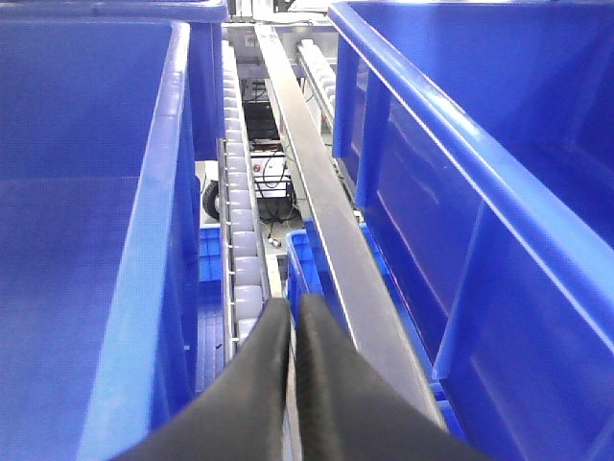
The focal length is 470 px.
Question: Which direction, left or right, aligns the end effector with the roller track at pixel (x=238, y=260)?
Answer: left

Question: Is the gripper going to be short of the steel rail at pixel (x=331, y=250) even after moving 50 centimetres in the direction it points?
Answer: no

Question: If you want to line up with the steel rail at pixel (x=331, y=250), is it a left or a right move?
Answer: right

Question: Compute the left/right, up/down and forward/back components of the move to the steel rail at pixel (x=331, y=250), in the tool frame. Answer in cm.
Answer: right 2.8 centimetres; down 8.0 centimetres; forward 20.2 centimetres

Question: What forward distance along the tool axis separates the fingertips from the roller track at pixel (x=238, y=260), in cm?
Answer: 27.9 centimetres

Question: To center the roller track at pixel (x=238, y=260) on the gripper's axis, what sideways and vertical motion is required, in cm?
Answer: left 4.7 centimetres; down 12.8 centimetres

